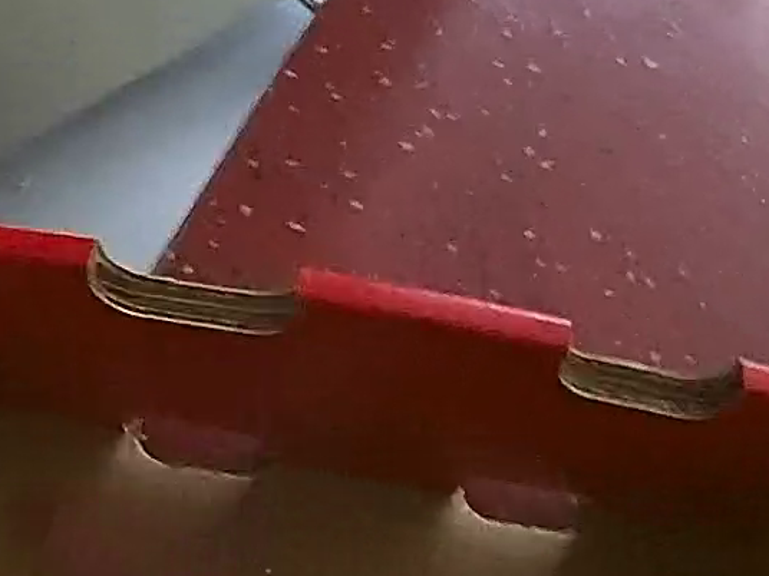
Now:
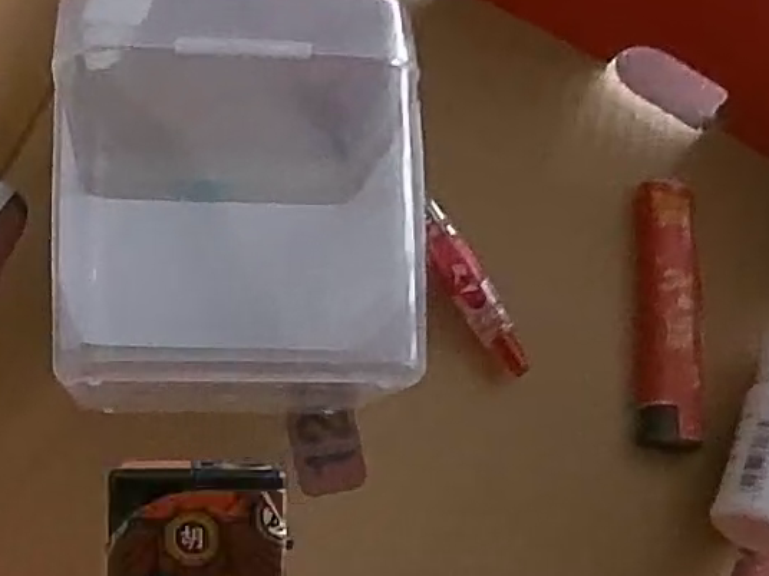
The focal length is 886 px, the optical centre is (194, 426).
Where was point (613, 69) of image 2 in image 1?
[459, 500]
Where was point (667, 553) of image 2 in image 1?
out of view
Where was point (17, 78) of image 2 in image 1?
out of view
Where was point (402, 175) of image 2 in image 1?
out of view
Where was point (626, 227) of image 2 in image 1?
out of view
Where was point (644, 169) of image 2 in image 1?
out of view
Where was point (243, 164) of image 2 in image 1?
out of view
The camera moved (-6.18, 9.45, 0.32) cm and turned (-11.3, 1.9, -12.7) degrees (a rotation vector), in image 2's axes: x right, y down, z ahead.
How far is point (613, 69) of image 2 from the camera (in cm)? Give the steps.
Same point in image 1: (459, 500)
Lens distortion: too large to triangulate
Depth by eye ≈ 22.7 cm
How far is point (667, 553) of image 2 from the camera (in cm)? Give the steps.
Same point in image 1: out of view, so can't triangulate
Depth by eye ≈ 20.5 cm
